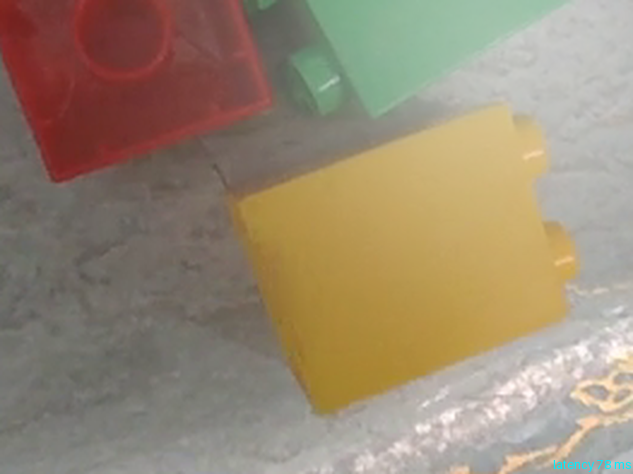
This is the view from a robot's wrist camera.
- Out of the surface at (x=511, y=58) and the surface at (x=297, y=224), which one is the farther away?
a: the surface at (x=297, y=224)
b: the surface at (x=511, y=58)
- b
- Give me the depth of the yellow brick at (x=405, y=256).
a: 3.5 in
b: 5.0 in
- b
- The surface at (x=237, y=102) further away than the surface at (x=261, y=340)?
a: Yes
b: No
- b
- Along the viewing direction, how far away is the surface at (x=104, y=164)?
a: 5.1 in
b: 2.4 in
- a
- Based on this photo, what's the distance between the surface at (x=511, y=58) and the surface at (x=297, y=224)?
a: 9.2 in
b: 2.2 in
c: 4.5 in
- b
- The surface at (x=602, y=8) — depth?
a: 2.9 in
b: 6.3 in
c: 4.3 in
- b
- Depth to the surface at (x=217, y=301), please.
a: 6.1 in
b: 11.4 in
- a
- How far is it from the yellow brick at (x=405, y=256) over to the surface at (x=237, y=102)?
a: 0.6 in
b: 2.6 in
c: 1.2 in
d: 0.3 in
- c
